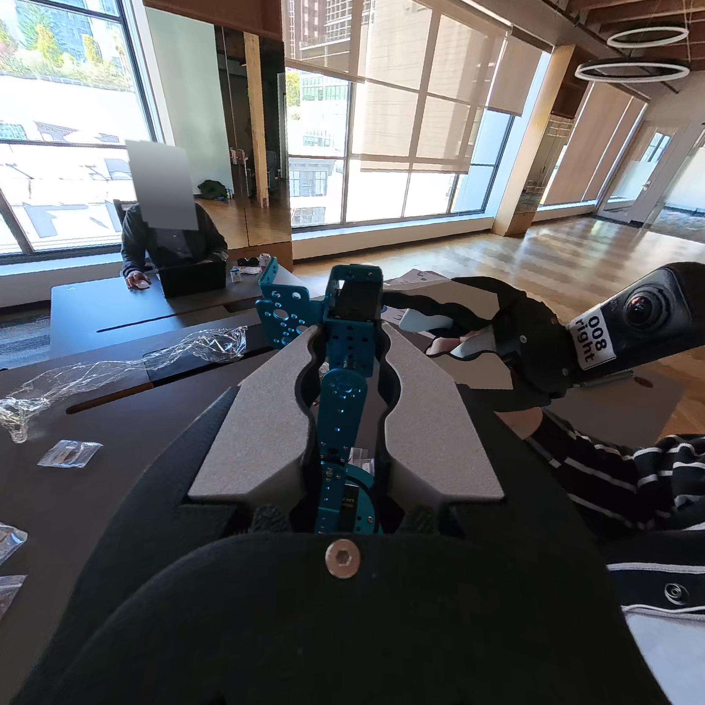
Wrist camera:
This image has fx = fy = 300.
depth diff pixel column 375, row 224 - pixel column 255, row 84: 7.6 feet
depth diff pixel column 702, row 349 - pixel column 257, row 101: 1.5 feet
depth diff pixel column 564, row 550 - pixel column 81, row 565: -0.8 feet
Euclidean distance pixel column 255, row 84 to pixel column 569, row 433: 10.5 feet
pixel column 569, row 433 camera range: 1.1 feet
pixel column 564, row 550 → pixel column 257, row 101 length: 10.8 feet
